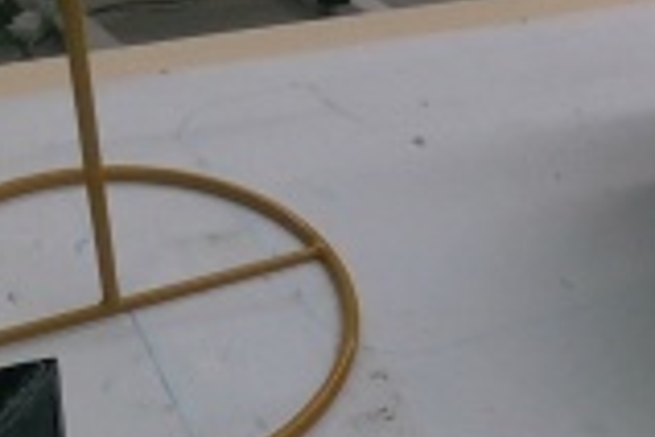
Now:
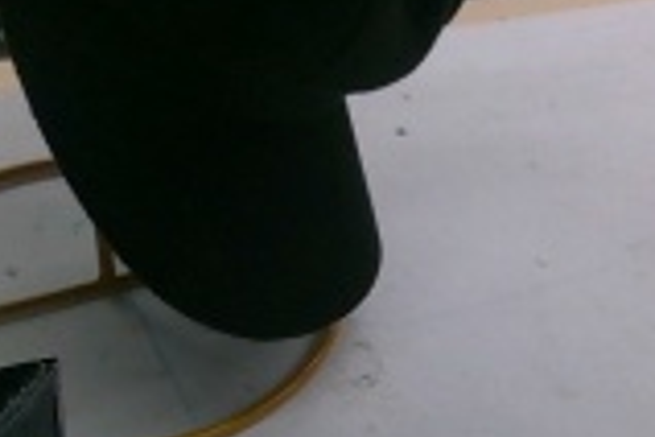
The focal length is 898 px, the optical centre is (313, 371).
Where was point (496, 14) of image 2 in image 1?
[516, 14]
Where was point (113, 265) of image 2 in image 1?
[116, 288]
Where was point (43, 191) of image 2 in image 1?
[45, 206]
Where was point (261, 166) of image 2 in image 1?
moved
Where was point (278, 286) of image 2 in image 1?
moved
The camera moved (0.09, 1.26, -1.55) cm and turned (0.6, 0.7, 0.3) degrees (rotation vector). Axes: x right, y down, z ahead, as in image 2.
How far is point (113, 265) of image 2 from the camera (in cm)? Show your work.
Match in image 1: (116, 288)
Lens distortion: small
With the camera's turn undone = (116, 288) rotated by (-0.6, -0.7, -0.3) degrees = (104, 298)
Disparity in y = 298 - 265 = 33 px
Pixels from centre = 298 - 371 = -73 px
Depth = (focal length * move down - pixels from centre * move ahead) / disparity = (898 * 1.26 - (-73) * (-1.55)) / 33 = (1131.48 - 113.15) / 33 = 1018.33 / 33 = 30.9 cm
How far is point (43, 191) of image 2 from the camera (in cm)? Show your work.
Match in image 1: (45, 206)
Lens distortion: small
With the camera's turn undone = (45, 206) rotated by (-0.6, -0.7, -0.3) degrees = (33, 217)
Disparity in y = 217 - 191 = 26 px
Pixels from centre = 217 - 371 = -154 px
Depth = (focal length * move down - pixels from centre * move ahead) / disparity = (898 * 1.26 - (-154) * (-1.55)) / 26 = (1131.48 - 238.7) / 26 = 892.78 / 26 = 34.3 cm
